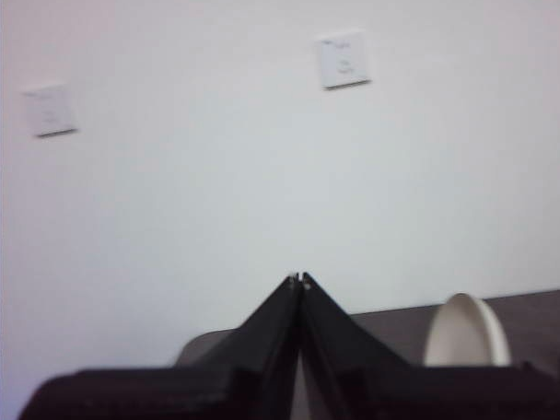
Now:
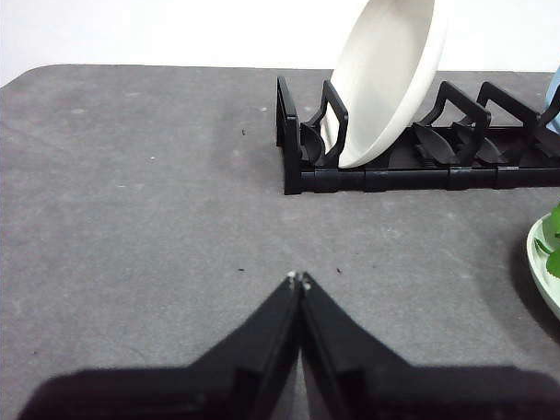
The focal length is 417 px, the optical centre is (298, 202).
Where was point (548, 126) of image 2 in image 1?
out of view
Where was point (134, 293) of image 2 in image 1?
out of view
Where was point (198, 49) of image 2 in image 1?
hidden
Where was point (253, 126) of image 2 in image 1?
hidden
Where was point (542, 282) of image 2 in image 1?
out of view
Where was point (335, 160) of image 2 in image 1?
out of view
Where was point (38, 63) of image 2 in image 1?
[187, 333]
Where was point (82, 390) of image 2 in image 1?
on the gripper
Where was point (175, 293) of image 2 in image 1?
out of view
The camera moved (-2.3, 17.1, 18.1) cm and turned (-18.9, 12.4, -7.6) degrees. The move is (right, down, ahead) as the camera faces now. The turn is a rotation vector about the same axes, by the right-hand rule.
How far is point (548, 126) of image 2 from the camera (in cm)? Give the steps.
Match in image 1: out of view, so can't triangulate
Estimated depth ≈ 52.3 cm
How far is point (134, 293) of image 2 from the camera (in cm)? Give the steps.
Match in image 1: out of view, so can't triangulate
Estimated depth ≈ 28.5 cm
